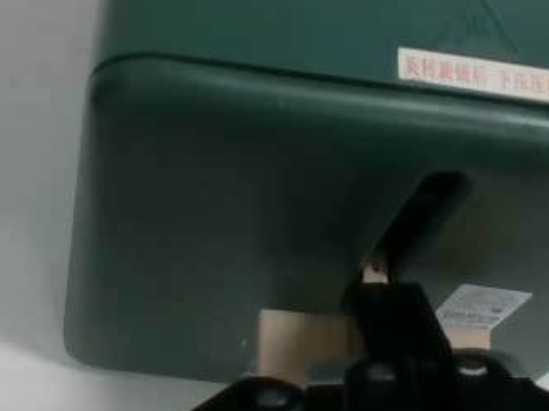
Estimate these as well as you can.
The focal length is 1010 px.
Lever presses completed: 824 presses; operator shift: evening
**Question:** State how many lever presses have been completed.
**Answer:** 824 presses

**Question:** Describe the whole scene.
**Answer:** A dark green appliance with rounded corners fills most of the view against a pale grey background. A black gripper reaches in from the bottom, near a dark slot in the appliance's side. There are pale labels on the right and tan patches along the lower part.

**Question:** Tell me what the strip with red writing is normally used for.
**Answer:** Giving operating instructions

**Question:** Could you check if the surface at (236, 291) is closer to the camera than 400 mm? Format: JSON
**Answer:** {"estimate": true}

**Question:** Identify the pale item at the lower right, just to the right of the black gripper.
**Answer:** It is a small sticker with faint printing on it.

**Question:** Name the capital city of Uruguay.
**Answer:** The capital of Uruguay is Montevideo.

